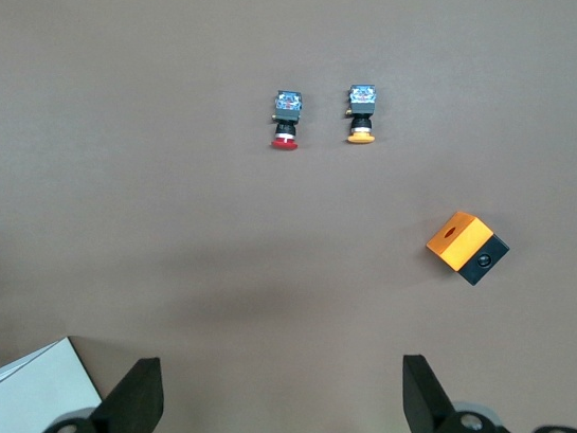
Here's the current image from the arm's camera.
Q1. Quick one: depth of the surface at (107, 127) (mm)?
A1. About 625 millimeters

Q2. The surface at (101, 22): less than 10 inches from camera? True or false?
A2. False

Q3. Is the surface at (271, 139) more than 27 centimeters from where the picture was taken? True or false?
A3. True

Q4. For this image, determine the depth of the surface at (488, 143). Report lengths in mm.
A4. About 585 millimeters

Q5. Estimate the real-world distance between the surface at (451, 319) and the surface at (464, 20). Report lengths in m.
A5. About 0.443 meters

